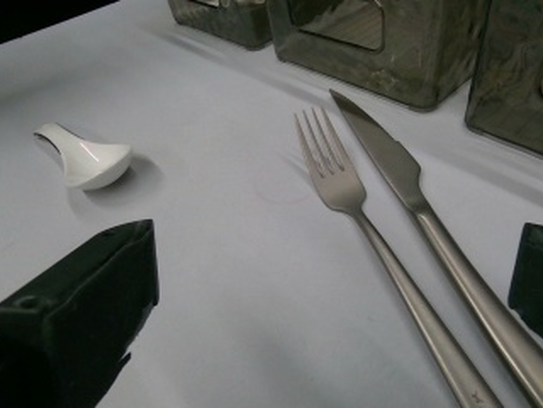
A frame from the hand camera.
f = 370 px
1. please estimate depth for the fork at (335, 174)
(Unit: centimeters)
20.1
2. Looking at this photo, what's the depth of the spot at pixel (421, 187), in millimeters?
181
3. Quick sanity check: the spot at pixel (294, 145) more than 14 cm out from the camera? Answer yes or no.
yes
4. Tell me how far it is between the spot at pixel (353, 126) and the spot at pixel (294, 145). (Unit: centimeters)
3.8
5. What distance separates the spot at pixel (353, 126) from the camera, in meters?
0.223
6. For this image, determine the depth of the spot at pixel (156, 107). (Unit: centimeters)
29.6
